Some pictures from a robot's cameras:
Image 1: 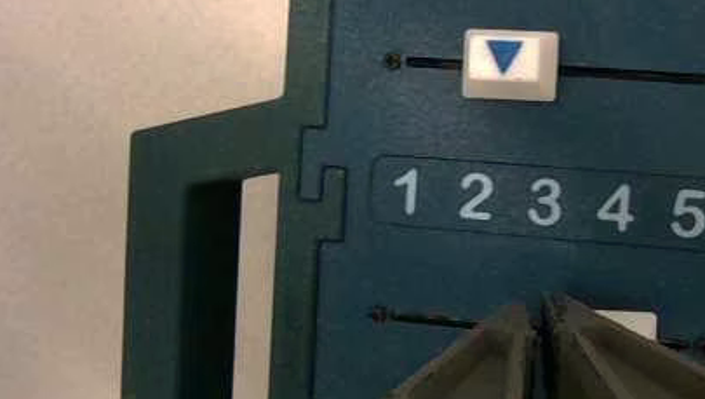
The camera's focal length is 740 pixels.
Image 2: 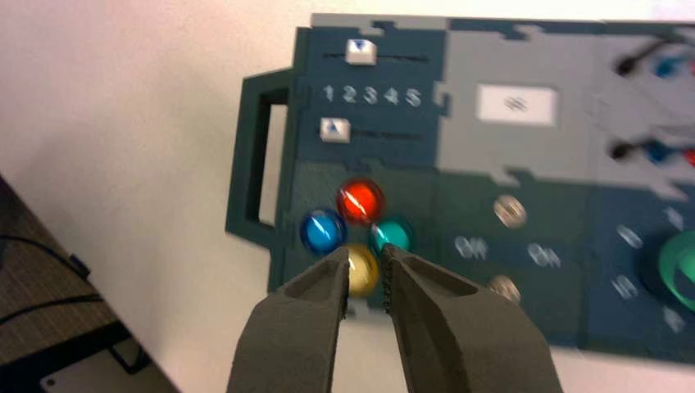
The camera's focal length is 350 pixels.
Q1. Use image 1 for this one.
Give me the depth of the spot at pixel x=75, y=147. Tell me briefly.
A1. Approximately 11.5 inches.

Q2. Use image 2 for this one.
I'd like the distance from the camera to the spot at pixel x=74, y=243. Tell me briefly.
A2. About 14.5 inches.

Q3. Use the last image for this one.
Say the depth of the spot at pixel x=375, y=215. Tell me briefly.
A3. 9.4 inches or so.

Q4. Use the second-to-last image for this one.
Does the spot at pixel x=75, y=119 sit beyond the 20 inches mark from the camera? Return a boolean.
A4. False

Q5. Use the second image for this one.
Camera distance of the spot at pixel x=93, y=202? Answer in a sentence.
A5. It's about 14.5 inches away.

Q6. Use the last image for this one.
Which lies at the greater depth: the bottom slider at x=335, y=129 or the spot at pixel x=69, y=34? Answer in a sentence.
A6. The spot at pixel x=69, y=34 is the more distant one.

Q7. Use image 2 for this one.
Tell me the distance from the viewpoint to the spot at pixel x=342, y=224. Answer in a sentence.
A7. That's 9.5 inches.

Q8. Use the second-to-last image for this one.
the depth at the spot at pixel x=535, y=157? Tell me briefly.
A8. Estimated at 6.1 inches.

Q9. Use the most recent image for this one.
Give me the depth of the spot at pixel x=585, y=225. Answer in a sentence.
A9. It's 8.9 inches away.

